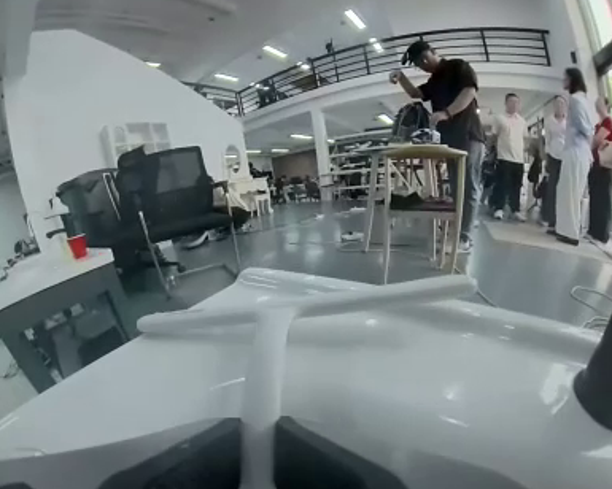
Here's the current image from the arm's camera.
less depth (point x=86, y=207 vs point x=65, y=148) = Point x=86, y=207
point x=417, y=140 camera depth = 5.1 ft
point x=298, y=145 camera depth = 23.0 ft
lens-to-point x=253, y=223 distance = 13.5 ft
point x=162, y=272 distance to camera = 6.1 ft
point-to-point distance point x=298, y=145–point x=86, y=207 = 20.1 ft
point x=267, y=89 distance to camera = 21.1 ft
